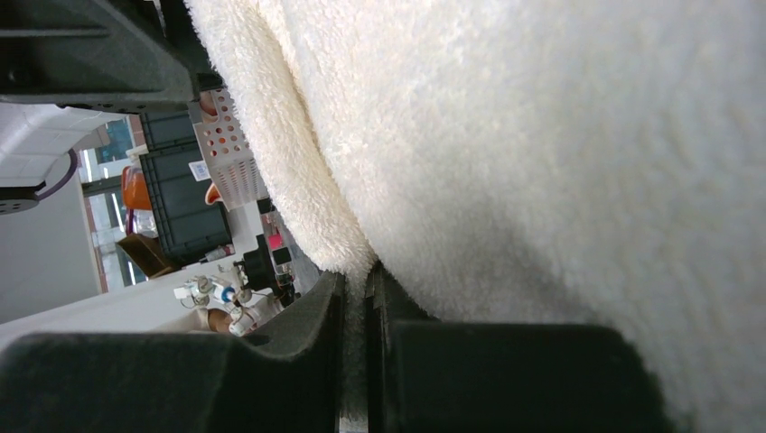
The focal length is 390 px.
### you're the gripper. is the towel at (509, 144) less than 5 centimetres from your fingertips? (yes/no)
no

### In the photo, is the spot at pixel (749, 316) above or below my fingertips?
below

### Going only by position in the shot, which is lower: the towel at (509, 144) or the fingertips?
the fingertips

